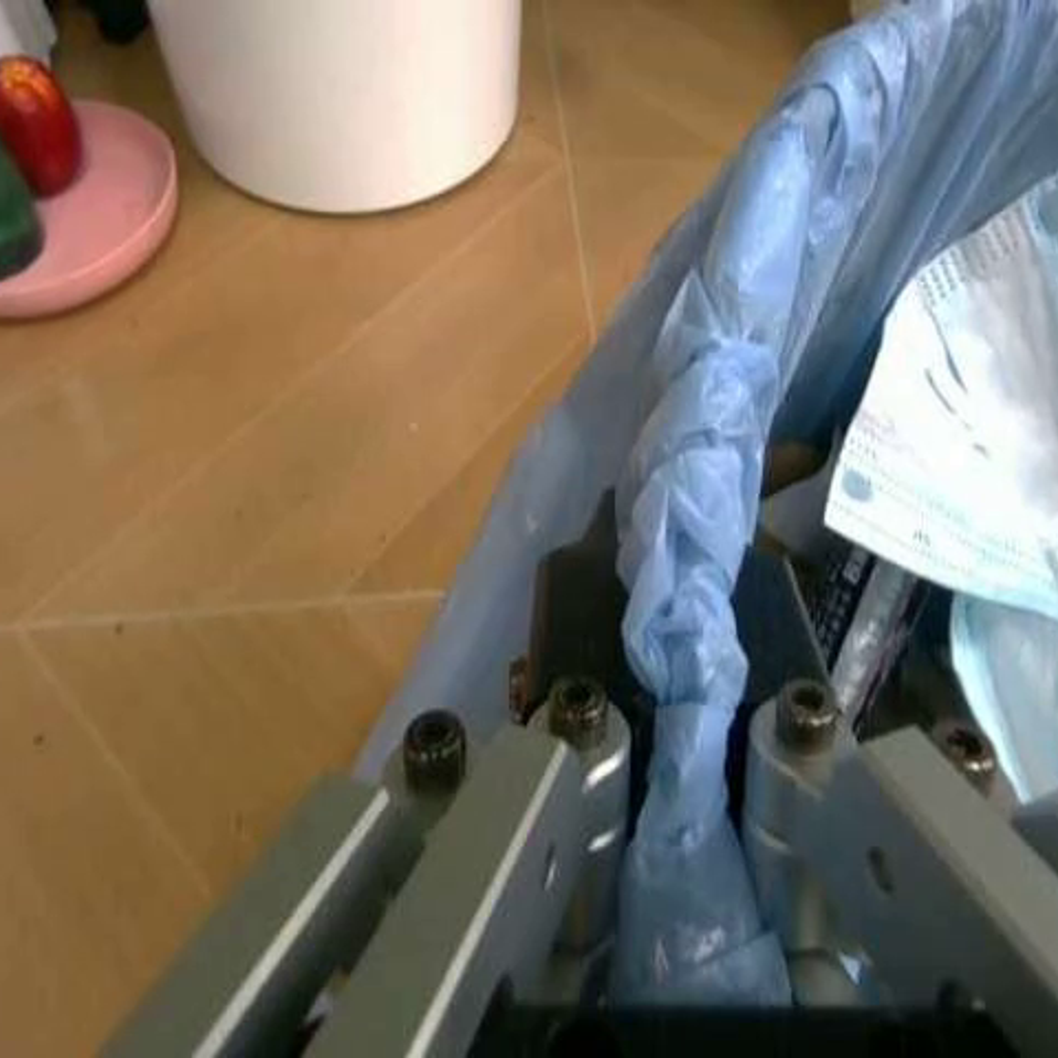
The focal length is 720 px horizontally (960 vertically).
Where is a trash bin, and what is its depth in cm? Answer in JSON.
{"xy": [329, 104], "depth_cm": 59.8}
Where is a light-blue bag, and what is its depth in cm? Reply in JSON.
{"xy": [933, 111], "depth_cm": 15.3}
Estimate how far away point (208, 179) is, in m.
0.68
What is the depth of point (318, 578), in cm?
49.5
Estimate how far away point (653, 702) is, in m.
0.10
